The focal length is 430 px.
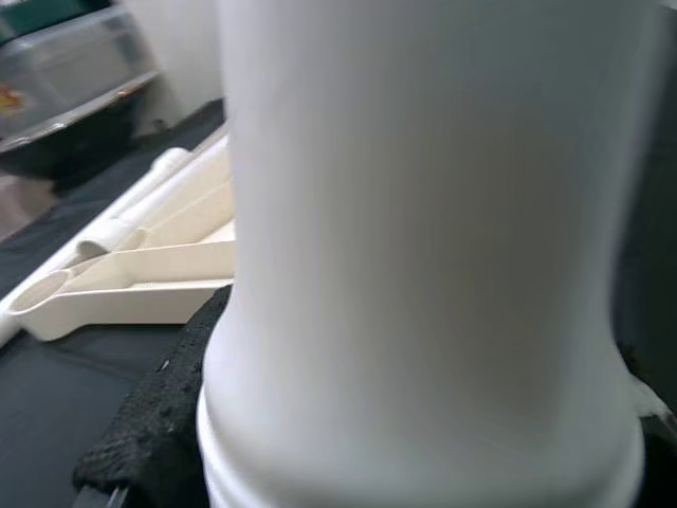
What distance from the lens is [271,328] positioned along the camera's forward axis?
0.084 m

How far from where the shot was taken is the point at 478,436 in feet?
0.209

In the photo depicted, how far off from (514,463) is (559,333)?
0.029 m

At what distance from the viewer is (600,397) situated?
2.46 inches

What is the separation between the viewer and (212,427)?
66mm

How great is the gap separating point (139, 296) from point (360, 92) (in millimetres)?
277

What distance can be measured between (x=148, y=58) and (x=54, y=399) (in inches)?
36.58

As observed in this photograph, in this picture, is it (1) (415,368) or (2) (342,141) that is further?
(2) (342,141)

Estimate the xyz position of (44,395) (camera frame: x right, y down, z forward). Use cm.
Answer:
(-21.5, 10.3, 30.8)

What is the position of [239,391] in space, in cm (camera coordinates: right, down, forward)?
(-1.6, 2.2, 6.8)

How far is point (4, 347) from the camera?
0.381 m

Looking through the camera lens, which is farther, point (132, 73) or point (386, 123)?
point (132, 73)

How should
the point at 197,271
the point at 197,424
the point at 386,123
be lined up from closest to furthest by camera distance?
the point at 197,424 < the point at 386,123 < the point at 197,271

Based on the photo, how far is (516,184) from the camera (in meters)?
0.091

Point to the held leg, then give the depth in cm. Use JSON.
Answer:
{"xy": [424, 264], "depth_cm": 9.0}

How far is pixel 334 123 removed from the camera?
9.6cm

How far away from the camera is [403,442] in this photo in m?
0.062
